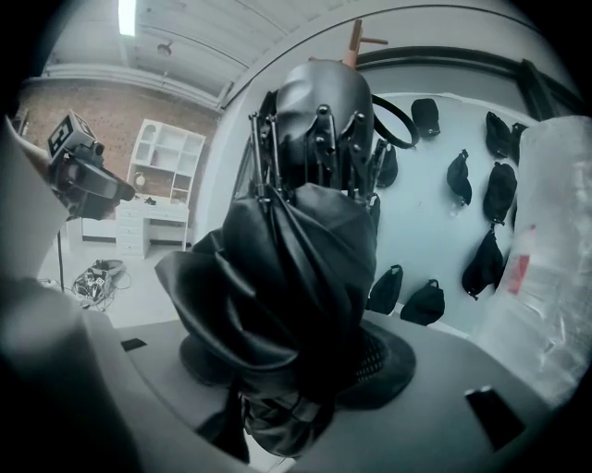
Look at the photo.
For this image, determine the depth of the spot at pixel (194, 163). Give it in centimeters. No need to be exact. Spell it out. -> One hundred eighty-two centimetres
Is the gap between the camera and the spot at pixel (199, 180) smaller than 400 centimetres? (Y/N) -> Y
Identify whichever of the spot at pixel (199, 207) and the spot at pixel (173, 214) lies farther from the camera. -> The spot at pixel (199, 207)
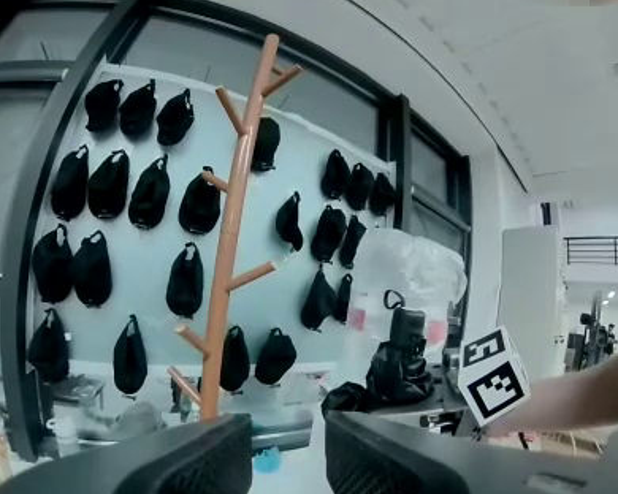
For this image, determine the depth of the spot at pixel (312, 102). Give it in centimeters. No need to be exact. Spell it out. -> One hundred thirty-three centimetres
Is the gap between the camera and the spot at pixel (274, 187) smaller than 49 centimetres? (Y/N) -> N
